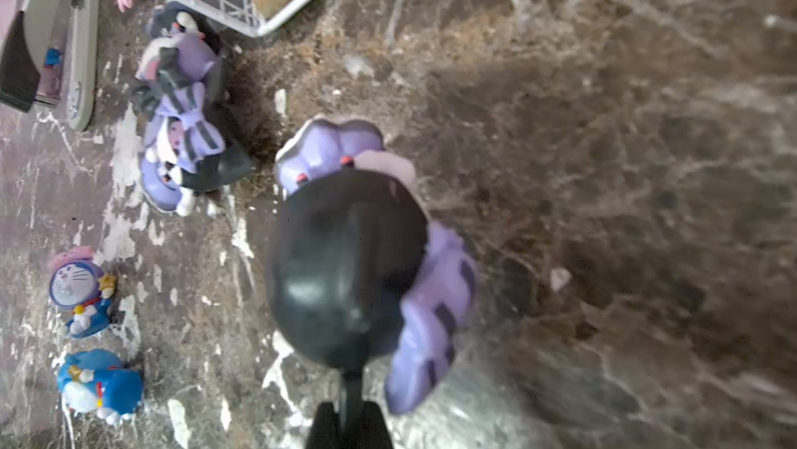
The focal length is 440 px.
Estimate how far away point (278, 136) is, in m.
0.183
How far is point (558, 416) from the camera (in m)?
0.100
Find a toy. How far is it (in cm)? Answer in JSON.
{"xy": [100, 386], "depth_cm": 22.5}
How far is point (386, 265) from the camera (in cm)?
7.6
